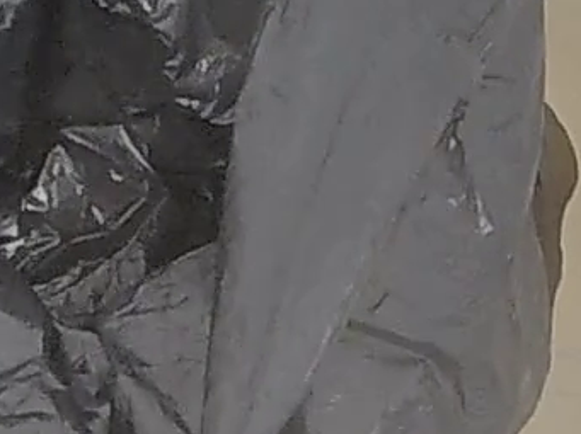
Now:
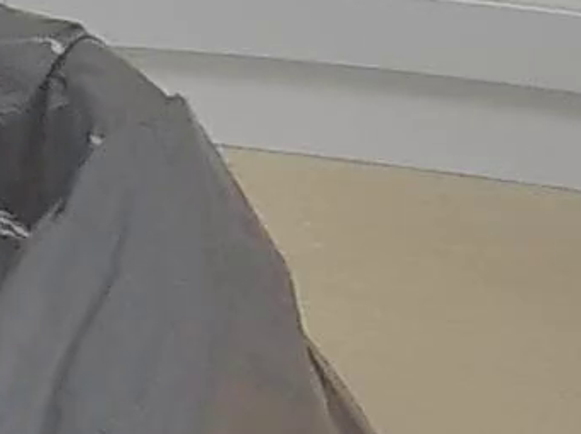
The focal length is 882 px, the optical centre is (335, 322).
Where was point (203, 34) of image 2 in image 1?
out of view
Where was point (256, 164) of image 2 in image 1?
out of view
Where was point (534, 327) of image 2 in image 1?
out of view
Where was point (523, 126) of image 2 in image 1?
out of view
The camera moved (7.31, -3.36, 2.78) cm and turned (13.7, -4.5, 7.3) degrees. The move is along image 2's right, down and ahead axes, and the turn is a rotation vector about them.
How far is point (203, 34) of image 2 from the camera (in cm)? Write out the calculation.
In image 1: out of view, so can't triangulate
Estimated depth ≈ 45.3 cm
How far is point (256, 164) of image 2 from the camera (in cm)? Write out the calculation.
In image 1: out of view, so can't triangulate
Estimated depth ≈ 52.5 cm
